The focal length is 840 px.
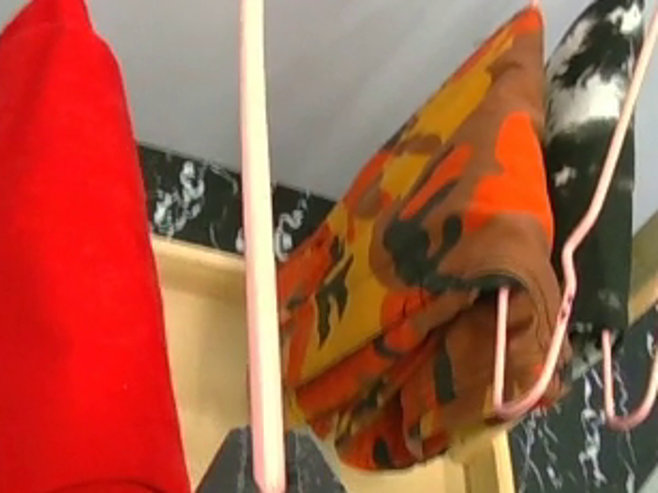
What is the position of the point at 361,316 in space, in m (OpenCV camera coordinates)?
(0.019, 0.042, 0.502)

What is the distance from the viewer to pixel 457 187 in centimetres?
46.4

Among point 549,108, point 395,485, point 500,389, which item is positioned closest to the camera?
point 500,389

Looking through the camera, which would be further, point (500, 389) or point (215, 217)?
point (215, 217)

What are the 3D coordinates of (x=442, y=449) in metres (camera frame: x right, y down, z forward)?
(0.064, 0.115, 0.468)

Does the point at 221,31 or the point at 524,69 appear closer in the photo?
the point at 524,69

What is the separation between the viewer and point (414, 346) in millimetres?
461

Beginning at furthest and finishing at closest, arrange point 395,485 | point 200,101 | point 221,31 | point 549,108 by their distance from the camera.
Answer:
point 200,101
point 221,31
point 395,485
point 549,108

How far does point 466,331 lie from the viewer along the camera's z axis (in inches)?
16.91

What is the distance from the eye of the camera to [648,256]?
571mm

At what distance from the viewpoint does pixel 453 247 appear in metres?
0.44

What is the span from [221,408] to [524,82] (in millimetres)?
363

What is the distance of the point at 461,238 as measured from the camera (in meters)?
0.44

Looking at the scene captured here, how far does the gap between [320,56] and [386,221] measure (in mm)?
314

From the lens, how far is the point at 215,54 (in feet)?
2.59

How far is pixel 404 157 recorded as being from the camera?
22.31 inches

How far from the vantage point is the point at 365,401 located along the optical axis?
516mm

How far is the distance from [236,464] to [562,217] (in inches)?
15.79

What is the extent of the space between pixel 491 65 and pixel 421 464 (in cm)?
25.3

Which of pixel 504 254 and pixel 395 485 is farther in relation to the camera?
pixel 395 485

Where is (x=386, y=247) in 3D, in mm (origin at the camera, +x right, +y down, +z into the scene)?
(34, 1, 509)

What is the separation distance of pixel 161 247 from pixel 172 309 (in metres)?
0.06

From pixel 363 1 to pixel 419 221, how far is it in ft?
1.09
